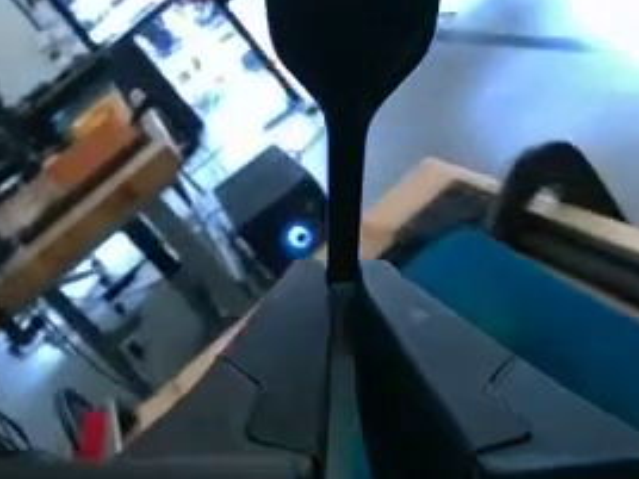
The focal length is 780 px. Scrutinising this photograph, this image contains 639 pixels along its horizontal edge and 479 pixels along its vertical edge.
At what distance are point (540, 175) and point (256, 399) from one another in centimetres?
42.4

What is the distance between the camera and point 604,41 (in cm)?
259.6

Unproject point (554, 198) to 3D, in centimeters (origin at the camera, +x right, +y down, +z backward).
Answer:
(14.3, -2.6, -47.8)

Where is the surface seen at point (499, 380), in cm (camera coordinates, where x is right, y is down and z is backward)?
(1.6, 1.3, -7.3)

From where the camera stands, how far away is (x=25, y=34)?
3115 millimetres

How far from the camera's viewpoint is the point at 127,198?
1.471 meters

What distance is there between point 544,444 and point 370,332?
0.033 metres

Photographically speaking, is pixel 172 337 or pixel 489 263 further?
pixel 172 337

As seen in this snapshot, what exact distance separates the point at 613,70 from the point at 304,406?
2570 mm

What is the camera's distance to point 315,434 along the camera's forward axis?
63 millimetres

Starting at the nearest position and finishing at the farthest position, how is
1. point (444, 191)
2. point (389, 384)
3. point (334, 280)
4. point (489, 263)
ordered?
point (389, 384), point (334, 280), point (489, 263), point (444, 191)

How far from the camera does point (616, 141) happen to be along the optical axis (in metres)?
2.088

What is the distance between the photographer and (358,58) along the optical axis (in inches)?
3.98

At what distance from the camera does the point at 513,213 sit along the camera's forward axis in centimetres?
46.1

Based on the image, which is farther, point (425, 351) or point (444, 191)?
point (444, 191)

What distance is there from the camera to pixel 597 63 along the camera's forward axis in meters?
2.523

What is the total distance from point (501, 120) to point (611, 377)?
2419 mm

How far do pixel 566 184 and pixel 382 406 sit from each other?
410 millimetres

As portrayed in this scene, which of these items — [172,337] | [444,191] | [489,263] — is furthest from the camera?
[172,337]

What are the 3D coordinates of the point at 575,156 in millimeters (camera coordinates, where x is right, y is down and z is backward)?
(157, -52, -479)

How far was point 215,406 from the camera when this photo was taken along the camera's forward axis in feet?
0.218

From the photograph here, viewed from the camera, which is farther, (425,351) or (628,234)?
(628,234)
